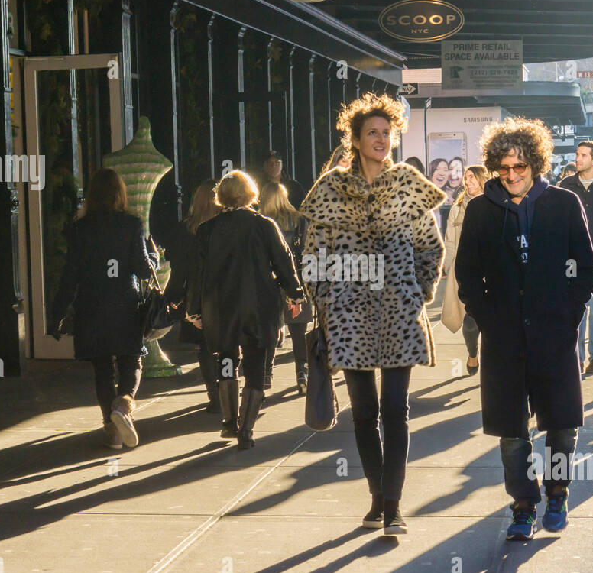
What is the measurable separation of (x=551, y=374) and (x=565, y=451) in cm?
38

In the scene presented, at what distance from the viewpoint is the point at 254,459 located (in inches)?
315

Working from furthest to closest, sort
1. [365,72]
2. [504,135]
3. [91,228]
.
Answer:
1. [365,72]
2. [91,228]
3. [504,135]

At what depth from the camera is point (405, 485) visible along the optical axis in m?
7.23

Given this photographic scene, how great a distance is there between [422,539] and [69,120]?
23.8ft

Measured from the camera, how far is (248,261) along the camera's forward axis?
330 inches

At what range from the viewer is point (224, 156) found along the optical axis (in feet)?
56.9

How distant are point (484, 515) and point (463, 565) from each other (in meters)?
0.92

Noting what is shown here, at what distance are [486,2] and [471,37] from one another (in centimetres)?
586

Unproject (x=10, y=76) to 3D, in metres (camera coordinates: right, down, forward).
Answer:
(-2.37, -1.75, 11.59)

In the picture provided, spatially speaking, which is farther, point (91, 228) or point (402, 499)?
point (91, 228)

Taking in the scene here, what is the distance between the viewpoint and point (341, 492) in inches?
280

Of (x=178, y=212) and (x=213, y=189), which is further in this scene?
(x=178, y=212)

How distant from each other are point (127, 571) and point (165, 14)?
990cm

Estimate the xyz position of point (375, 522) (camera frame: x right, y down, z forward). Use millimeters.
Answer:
(362, 1080, 6314)

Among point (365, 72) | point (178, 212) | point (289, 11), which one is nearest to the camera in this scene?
point (178, 212)

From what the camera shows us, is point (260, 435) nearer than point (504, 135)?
No

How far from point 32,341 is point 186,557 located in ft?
23.1

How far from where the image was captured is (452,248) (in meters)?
12.0

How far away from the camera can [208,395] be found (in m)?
9.70

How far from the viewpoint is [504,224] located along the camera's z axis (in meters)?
6.05

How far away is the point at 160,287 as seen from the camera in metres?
10.2

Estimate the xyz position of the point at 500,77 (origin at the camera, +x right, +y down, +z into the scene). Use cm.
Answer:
(383, -393, 2594)
